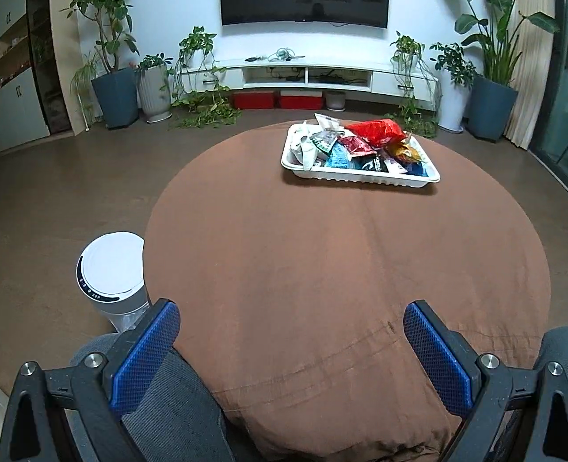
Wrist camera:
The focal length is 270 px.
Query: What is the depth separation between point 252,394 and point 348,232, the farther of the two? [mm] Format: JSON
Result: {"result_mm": 143}
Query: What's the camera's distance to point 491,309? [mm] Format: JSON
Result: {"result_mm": 238}
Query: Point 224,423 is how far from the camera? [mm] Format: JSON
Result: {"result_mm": 189}
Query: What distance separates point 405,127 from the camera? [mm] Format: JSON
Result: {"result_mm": 1689}
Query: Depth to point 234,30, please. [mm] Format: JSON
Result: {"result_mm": 1677}
